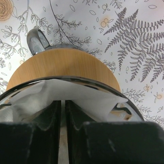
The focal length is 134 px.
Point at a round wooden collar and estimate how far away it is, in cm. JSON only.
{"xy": [62, 65], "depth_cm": 12.2}
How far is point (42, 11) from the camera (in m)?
0.205
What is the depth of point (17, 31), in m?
0.215
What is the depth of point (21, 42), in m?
0.221
